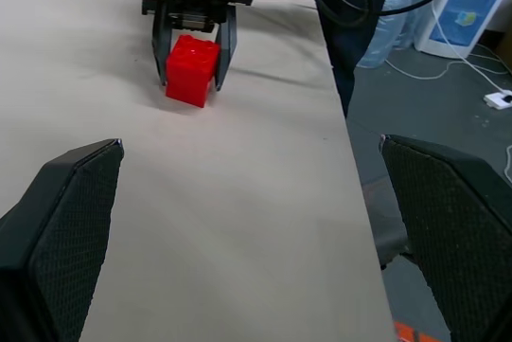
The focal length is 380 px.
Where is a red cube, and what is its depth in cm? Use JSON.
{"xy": [193, 59], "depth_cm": 26.7}
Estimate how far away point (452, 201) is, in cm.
7.2
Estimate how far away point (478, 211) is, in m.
0.07
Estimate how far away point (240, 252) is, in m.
0.20
